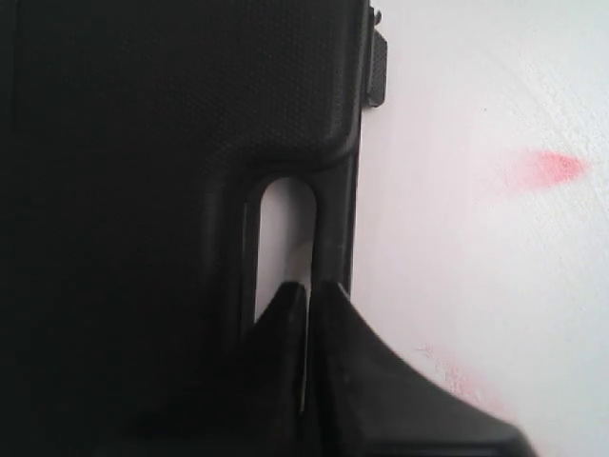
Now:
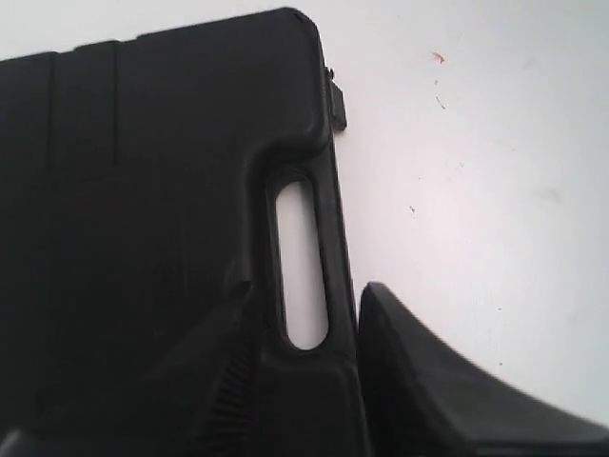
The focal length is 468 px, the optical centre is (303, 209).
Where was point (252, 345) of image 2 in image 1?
on the gripper
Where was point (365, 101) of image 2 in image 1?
out of view
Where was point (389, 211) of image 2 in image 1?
out of view
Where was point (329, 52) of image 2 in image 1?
out of view
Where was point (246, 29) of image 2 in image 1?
out of view
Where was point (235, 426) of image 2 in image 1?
on the gripper
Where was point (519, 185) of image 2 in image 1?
out of view
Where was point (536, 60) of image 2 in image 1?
out of view
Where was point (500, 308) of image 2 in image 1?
out of view
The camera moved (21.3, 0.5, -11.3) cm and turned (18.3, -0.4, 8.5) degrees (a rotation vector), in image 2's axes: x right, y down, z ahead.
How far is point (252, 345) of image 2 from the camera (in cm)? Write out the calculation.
In image 1: it moves with the camera, so can't triangulate
Depth by eye: about 10.5 cm
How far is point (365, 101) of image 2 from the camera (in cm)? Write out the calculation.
In image 1: out of view, so can't triangulate
Depth by eye: about 30.7 cm
